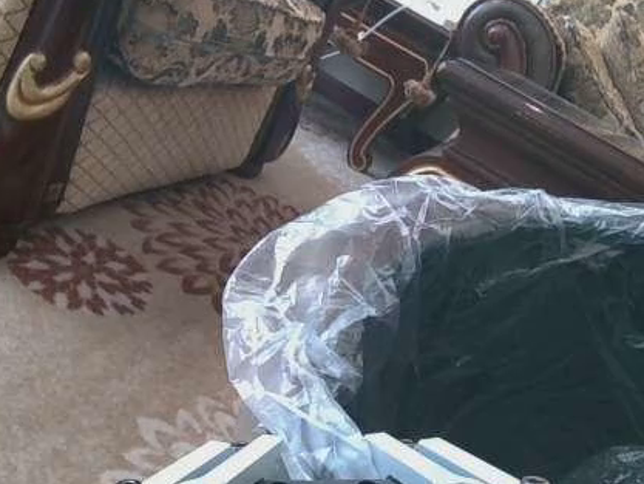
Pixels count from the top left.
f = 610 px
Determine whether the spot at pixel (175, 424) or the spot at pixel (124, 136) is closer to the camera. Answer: spot at pixel (175, 424)
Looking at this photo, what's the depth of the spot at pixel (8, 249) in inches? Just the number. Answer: 32.9
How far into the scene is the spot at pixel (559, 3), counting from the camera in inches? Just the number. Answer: 86.3
